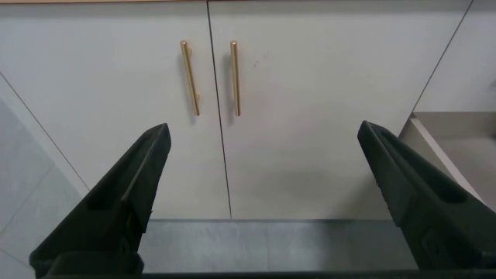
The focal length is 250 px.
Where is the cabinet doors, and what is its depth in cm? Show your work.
Location: (209, 116)
Edge pixels: (32, 113), (217, 109)
Size in the image = sqrt((217 - 32)**2 + (113 - 109)**2) = 185 px
True size ~ 37.7 cm
Distance from the camera = focal length * true size / size in the image = 250 * 37.7 / 185 = 50.9 cm
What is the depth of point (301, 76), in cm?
46.4
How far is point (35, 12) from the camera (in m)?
0.378
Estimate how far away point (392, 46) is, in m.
0.427
